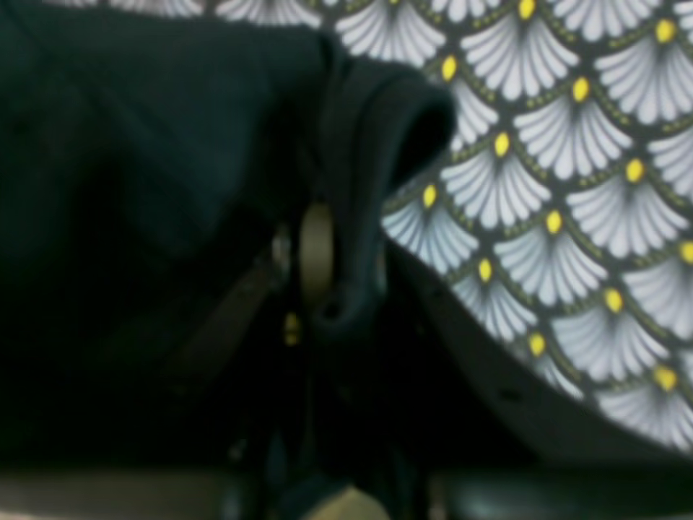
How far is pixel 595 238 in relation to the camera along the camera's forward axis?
0.401 feet

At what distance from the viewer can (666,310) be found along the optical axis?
0.402 ft

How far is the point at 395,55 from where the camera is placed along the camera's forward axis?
0.394 feet

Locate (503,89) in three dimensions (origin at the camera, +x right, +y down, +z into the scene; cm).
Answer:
(4.7, -5.1, 11.8)

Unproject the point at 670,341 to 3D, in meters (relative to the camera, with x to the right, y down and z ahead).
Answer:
(0.101, 0.025, 0.124)

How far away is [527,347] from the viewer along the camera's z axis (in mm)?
128

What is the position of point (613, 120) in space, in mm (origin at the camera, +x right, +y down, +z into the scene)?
(79, -41, 118)

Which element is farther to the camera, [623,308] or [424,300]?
[623,308]

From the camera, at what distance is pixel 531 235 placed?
0.407 ft

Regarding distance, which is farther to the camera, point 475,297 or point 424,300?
point 475,297

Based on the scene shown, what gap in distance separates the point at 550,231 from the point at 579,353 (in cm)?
4.1

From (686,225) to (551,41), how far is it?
6.8cm

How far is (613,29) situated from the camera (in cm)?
11.4

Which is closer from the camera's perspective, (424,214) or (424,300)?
(424,300)

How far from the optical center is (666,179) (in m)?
0.118

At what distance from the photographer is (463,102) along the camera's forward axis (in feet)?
0.392

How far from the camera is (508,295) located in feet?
0.415

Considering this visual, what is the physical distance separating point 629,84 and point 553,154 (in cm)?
2.8

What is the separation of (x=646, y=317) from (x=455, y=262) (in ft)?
0.202

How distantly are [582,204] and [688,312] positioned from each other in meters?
0.047
